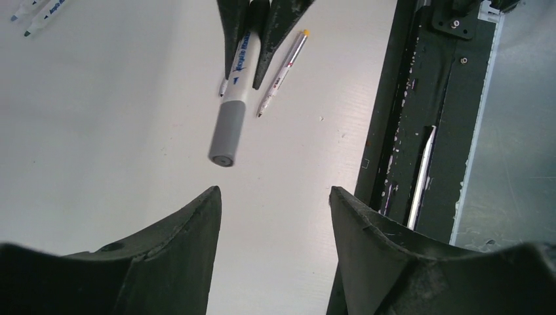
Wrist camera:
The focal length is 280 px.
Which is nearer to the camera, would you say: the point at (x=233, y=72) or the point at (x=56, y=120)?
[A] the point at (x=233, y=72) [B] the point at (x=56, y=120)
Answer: [A] the point at (x=233, y=72)
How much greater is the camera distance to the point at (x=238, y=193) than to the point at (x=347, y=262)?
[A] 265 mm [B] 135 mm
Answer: [A] 265 mm
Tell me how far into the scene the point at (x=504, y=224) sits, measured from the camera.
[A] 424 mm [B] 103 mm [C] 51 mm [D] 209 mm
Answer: [A] 424 mm
